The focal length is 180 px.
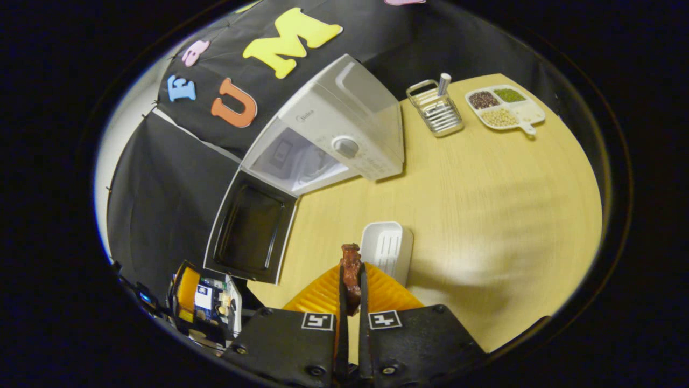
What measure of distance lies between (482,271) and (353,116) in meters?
0.299

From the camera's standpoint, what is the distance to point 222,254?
0.362 meters

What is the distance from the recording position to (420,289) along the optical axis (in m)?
0.201

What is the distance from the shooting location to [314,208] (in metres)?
0.503

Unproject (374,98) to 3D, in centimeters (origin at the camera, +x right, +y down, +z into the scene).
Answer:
(5.6, -22.6, 28.8)

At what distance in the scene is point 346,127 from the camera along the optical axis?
8.93 inches

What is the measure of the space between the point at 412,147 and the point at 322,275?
33.3 centimetres

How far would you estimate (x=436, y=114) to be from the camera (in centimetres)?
27.3

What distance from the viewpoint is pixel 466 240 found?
189 millimetres

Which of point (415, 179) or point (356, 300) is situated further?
point (415, 179)

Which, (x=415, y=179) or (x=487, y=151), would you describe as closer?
(x=487, y=151)

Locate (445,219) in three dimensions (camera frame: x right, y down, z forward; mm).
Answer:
(149, 36, 227)

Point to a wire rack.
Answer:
[436, 110]

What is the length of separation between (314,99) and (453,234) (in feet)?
0.922

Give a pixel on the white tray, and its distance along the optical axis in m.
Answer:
[385,248], 0.268 m

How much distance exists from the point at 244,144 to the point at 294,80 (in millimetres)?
622

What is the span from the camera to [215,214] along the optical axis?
35.14 inches

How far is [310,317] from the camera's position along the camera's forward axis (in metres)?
0.061

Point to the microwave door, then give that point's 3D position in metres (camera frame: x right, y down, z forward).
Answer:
(250, 234), at (-0.282, 0.121, 0.443)

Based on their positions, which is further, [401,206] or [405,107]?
[405,107]
